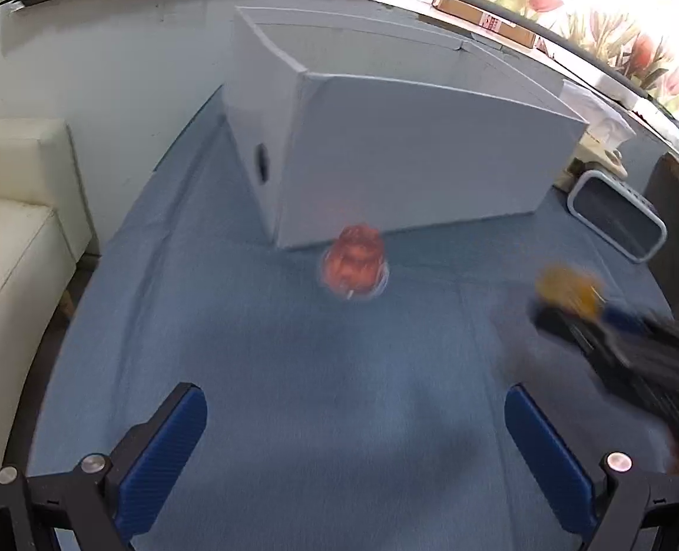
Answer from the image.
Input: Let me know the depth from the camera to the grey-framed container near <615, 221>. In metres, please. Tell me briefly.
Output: Roughly 0.339 m.
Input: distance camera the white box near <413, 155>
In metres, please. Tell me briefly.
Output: Close to 0.215 m.
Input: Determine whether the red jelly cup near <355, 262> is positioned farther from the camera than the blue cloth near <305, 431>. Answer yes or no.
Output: yes
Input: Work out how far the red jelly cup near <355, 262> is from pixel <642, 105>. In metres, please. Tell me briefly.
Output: About 0.856 m.
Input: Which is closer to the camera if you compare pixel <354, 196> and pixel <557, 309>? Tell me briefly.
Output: Going with pixel <557, 309>.
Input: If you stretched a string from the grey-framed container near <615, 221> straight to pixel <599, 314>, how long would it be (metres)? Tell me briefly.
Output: Around 0.247 m.
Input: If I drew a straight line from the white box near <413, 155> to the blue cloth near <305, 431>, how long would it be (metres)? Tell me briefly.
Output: Just about 0.171 m.
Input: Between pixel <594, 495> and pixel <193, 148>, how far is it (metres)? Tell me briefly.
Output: 0.344 m or so.
